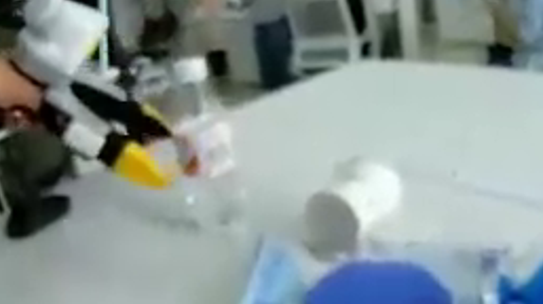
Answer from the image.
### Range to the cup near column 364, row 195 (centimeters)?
The depth is 35.8cm.

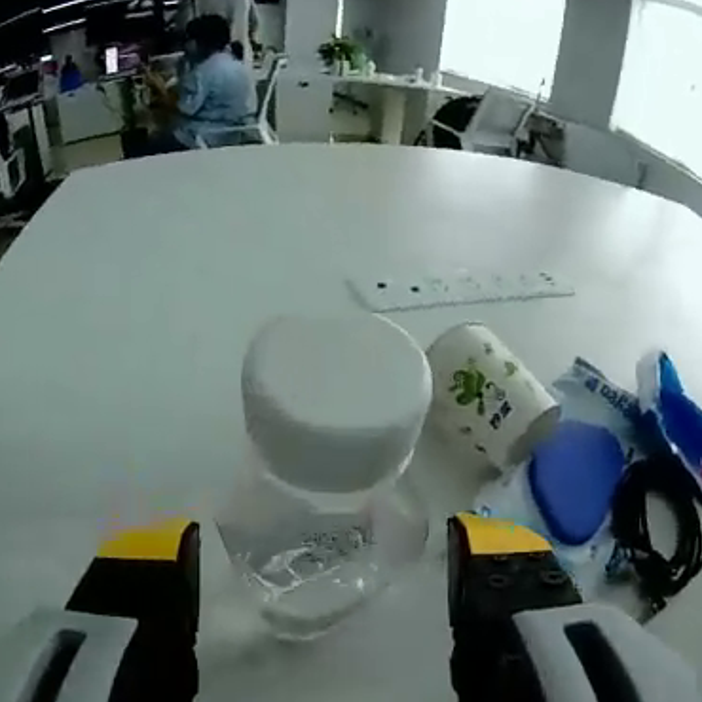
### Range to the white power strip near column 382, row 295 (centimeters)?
The depth is 38.3cm.

